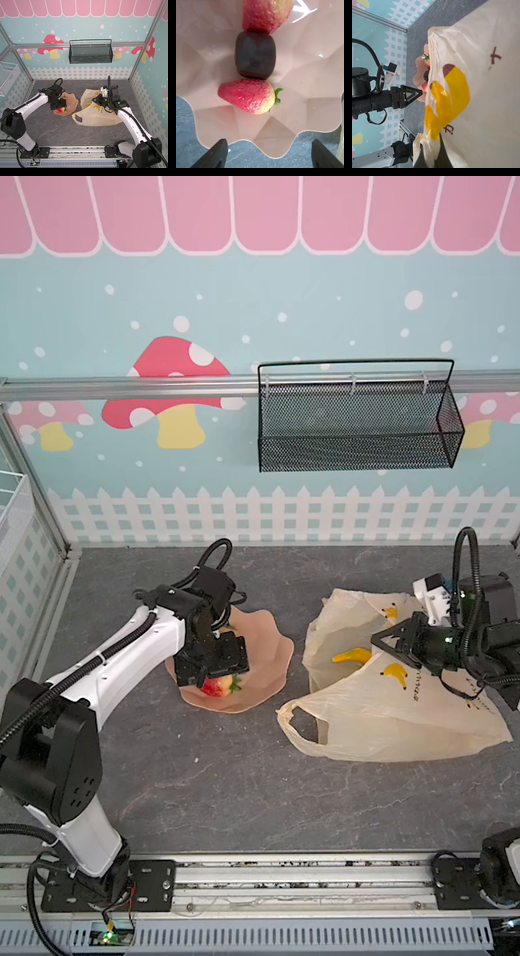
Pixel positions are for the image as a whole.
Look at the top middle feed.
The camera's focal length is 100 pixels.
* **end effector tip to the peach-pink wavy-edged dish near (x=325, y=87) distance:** 12.6 cm
